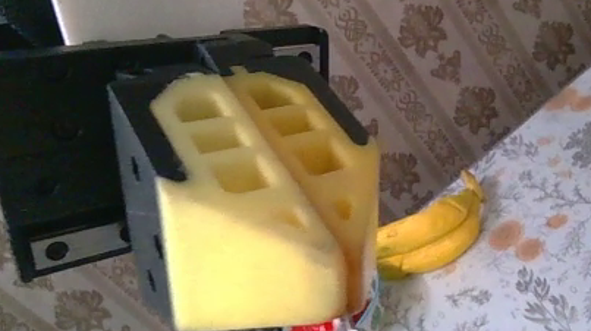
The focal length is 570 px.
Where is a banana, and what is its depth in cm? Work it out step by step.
Position in the image: (427, 240)
Edges: (419, 213), (451, 260)
Size in the image = sqrt((451 - 419)**2 + (260 - 213)**2) = 57 px
Actual size ~ 6.2 cm
Distance from the camera = focal length * actual size / size in the image = 570 * 6.2 / 57 = 62.0 cm
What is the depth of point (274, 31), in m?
0.18
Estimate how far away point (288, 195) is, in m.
0.11
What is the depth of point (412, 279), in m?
0.63
